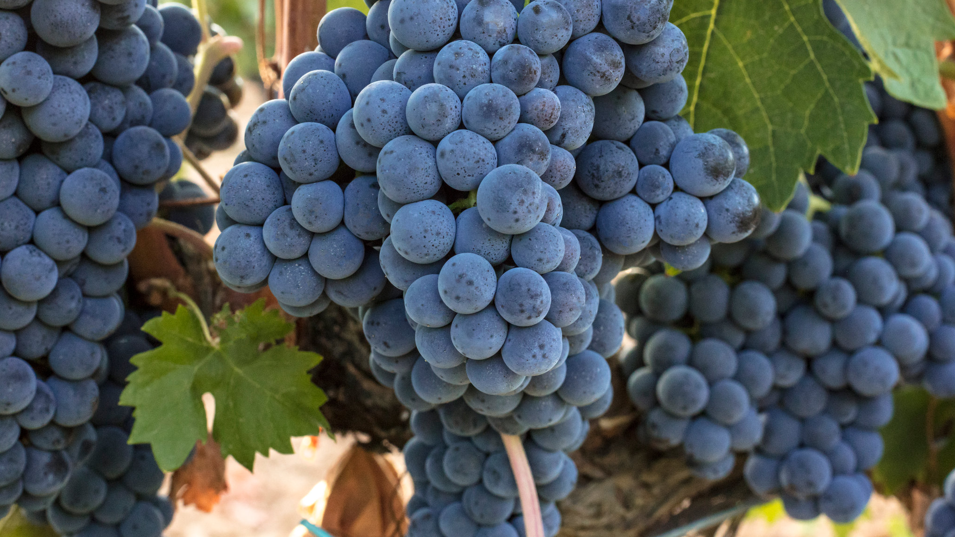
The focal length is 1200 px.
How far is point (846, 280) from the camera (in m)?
0.375
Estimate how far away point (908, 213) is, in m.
0.387
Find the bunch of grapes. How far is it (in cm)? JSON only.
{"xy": [36, 158], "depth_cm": 29.4}
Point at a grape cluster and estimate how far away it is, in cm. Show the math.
Pixel: (809, 339)
Endpoints: (650, 444), (953, 237)
Size in the image = √((953 − 650)² + (444 − 237)²) = 367 px
Actual size ≈ 11.5 cm
Depth = focal length × actual size / size in the image = 1200 × 11.5 / 367 = 37.6 cm
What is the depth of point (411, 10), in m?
0.249
